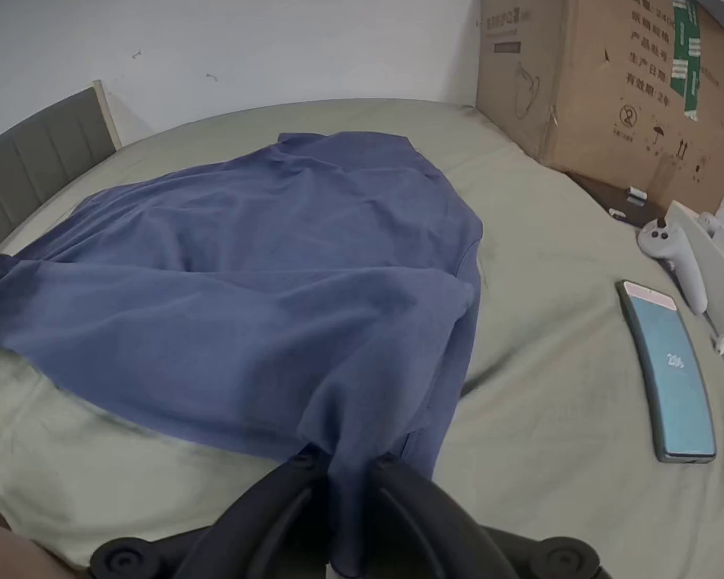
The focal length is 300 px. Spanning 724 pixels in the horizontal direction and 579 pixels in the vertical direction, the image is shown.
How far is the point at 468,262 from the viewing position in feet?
0.652

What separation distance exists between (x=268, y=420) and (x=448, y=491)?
0.087 m

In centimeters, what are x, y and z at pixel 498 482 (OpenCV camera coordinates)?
(6.2, 8.3, 10.2)

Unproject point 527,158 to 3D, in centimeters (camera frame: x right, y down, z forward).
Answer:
(28.0, -22.6, 42.4)

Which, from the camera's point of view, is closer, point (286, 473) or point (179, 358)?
point (286, 473)

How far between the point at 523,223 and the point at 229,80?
110.4 cm

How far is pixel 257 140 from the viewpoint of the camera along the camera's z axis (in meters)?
0.482

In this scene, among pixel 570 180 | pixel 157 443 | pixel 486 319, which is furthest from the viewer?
pixel 570 180

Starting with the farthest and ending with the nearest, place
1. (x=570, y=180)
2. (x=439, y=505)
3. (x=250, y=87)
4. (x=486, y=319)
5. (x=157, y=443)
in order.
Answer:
(x=250, y=87) > (x=570, y=180) > (x=486, y=319) > (x=157, y=443) > (x=439, y=505)

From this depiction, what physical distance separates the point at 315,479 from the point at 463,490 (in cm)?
6.9

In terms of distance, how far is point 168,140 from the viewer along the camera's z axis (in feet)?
2.248

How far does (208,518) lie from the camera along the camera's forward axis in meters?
0.089

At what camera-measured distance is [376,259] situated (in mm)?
200

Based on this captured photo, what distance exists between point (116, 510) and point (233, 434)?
81 millimetres

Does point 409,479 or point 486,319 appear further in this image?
point 486,319

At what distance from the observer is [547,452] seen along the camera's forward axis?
110mm

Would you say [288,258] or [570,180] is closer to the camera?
[288,258]

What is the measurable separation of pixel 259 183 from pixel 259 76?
86.7 centimetres

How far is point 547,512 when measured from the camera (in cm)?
8.9

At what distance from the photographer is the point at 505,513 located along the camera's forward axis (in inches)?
3.62

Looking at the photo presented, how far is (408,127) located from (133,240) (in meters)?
0.494

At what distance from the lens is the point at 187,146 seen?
1.778 feet

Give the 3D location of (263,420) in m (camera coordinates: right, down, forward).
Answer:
(-0.045, 0.060, 0.122)
